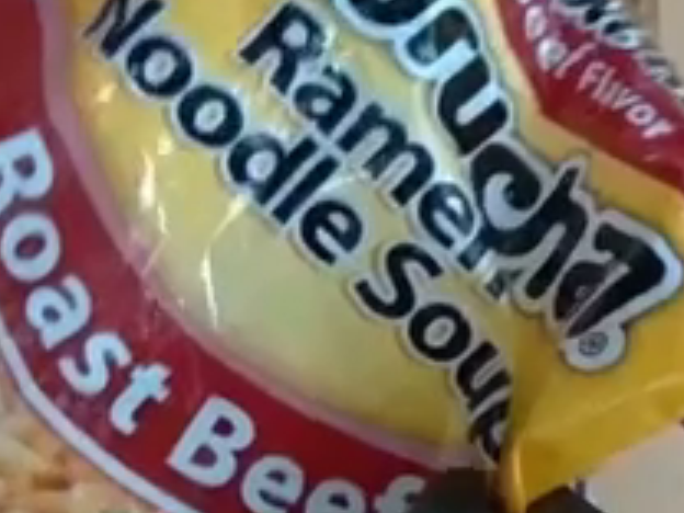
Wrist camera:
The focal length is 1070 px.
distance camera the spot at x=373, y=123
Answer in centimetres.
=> 11.0
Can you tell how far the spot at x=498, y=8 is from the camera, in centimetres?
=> 11.3
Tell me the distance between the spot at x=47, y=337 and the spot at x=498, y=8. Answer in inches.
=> 2.3
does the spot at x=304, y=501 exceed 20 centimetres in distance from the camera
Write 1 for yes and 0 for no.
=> 0
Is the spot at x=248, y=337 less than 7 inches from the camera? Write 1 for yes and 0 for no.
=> 1
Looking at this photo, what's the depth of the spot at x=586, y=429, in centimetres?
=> 9.2
